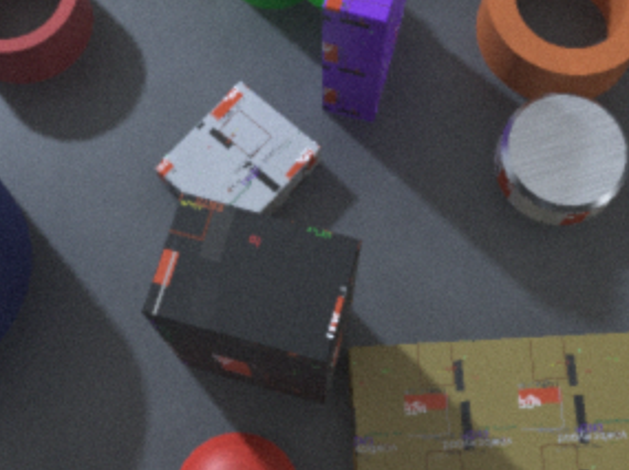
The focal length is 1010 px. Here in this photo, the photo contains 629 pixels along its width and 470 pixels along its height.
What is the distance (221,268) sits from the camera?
499 mm

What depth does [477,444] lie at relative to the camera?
60.2 cm

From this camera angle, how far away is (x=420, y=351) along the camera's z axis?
61.8 cm

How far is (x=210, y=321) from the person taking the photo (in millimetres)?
492

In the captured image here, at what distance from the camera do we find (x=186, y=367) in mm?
650

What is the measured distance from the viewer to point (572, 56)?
65.8 cm

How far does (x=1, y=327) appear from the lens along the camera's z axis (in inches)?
25.30
